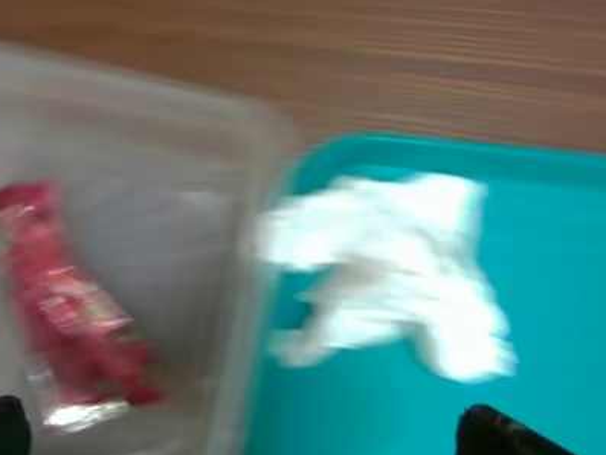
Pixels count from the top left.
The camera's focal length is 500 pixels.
Which edge of the photo, right or left, is the crumpled white tissue at (396,278) farther from?
Answer:
Left.
If this photo were flipped horizontally, left to right, would the crumpled white tissue at (396,278) be on the left or right side of the red-and-silver wrapper at (70,315)?
Answer:
Left.
